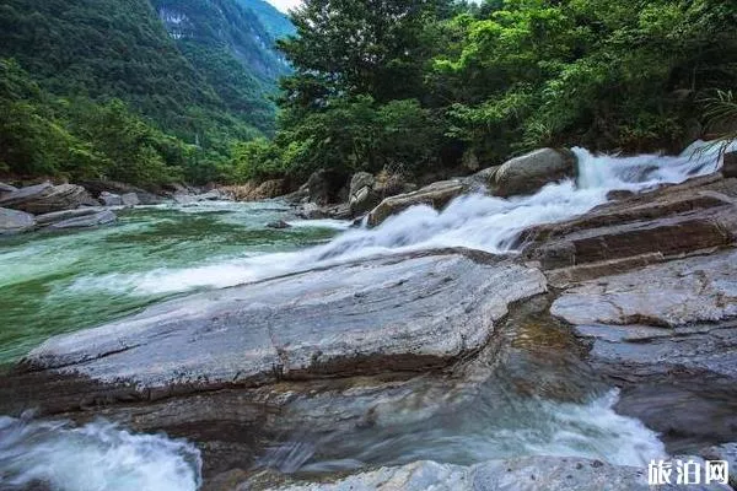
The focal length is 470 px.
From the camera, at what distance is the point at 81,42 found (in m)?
70.8

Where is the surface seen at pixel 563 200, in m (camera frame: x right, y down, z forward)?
(4.10, -0.95, 9.97)

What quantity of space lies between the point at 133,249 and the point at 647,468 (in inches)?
450

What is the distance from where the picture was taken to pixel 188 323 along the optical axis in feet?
15.3

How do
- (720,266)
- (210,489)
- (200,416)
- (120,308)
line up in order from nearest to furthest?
(210,489), (200,416), (720,266), (120,308)

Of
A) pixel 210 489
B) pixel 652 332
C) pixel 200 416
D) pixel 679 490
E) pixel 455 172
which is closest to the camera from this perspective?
pixel 679 490

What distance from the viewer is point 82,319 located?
6.04 meters

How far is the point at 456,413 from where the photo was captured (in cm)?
351

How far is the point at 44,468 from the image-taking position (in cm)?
324

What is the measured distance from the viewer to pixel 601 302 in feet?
15.9

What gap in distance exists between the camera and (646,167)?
401 inches

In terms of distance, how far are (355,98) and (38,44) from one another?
208 ft

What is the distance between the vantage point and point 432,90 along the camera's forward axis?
19.9 m

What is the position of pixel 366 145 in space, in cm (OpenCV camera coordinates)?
(-7, -404, 1909)

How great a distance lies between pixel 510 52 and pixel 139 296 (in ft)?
45.3

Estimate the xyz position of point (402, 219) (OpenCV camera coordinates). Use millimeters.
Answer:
(794, -621, 11109)

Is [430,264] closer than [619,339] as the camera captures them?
No

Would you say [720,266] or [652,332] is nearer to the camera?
[652,332]

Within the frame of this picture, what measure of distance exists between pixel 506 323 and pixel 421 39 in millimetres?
19444

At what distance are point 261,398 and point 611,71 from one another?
37.6ft

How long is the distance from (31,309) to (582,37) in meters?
14.9

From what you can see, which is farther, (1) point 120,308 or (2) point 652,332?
(1) point 120,308

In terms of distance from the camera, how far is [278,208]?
21.8m
